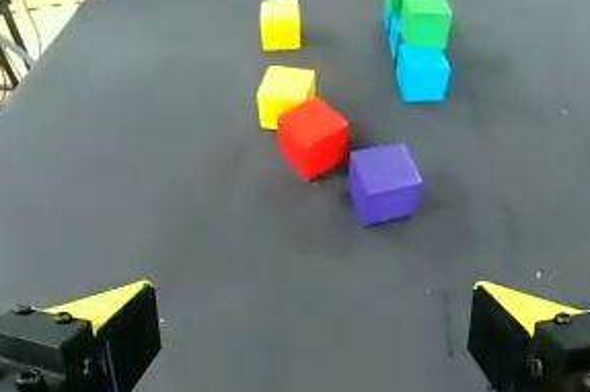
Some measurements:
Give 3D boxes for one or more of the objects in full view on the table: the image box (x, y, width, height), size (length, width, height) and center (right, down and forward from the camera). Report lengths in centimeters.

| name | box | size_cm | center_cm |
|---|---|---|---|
| purple cube | [347, 144, 76, 82] | [3.3, 3.1, 3.0] | [4.6, -0.3, 22.9] |

